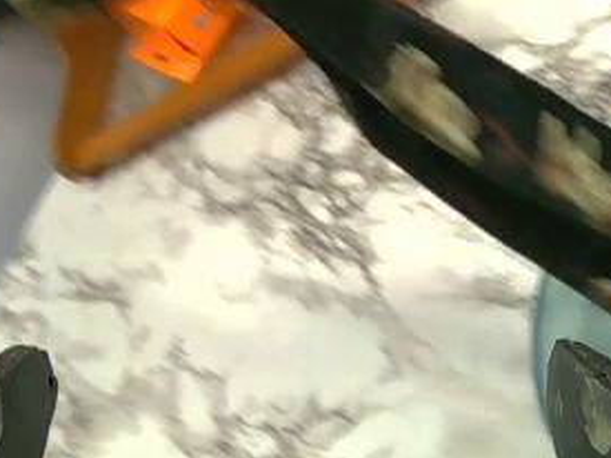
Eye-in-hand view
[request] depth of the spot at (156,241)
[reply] about 55.9cm
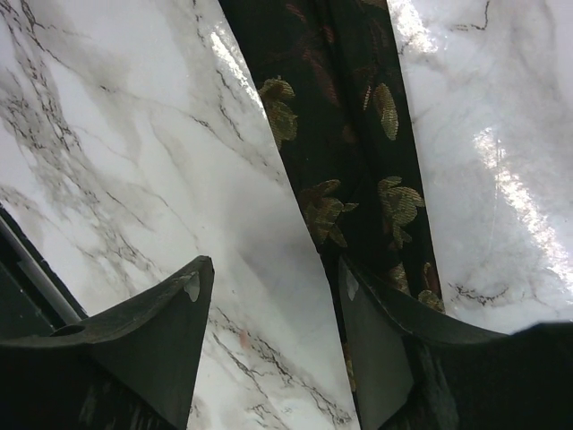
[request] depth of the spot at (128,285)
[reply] about 20.0cm
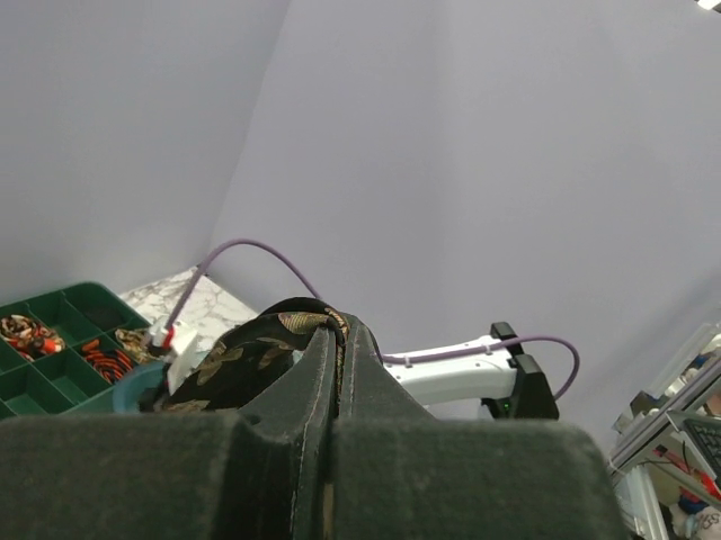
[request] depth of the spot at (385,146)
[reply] about 92.1cm
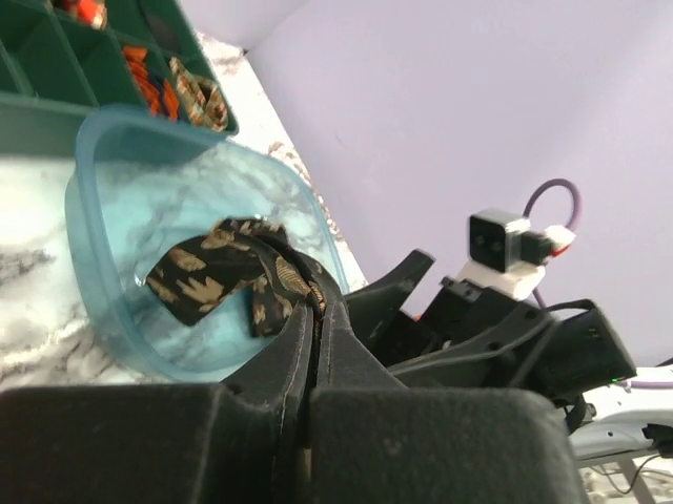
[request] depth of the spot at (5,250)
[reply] about 31.0cm
